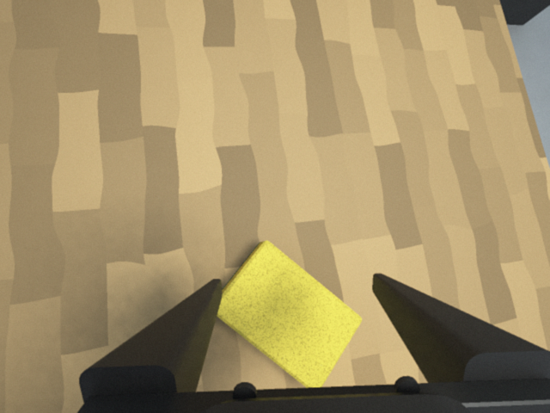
Q: So how far away from us is the sponge near (288, 315) in this picture (cm)?
A: 17.6
Q: How far is the sponge near (288, 315) located from point (63, 81) (cm)?
A: 24.8
Q: Estimate how far from the lens point (268, 163) is. [cm]
A: 22.3
Q: Distance of point (304, 288) from the lens (cm)?
A: 18.1
Q: How far is point (82, 264) from me, looking through this camera (cm)?
A: 18.3
Q: Could you estimate how far point (63, 81) is from the camera (cm)?
A: 20.2
Q: For my depth test, please say which of point (108, 79) and point (378, 15) is the farther object.
A: point (378, 15)
